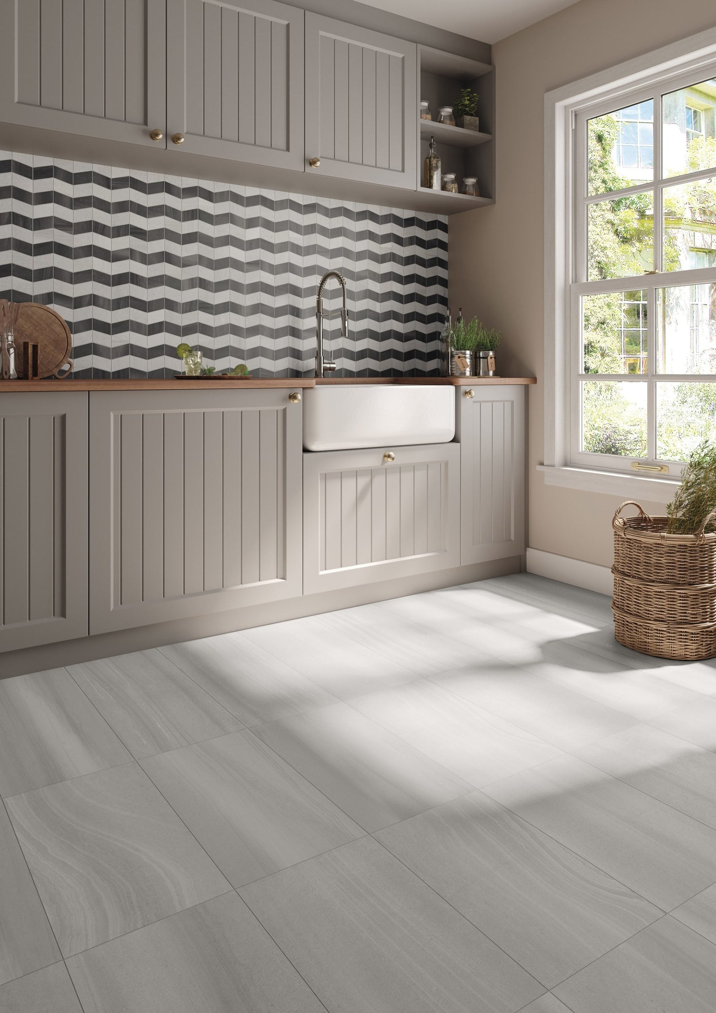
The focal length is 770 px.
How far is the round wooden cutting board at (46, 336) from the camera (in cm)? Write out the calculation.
Opposite edges: (42, 304), (42, 378)
True size: about 27.3 cm
Size in the image = 378 - 304 = 74 px
Depth = focal length * true size / size in the image = 770 * 27.3 / 74 = 284.1 cm
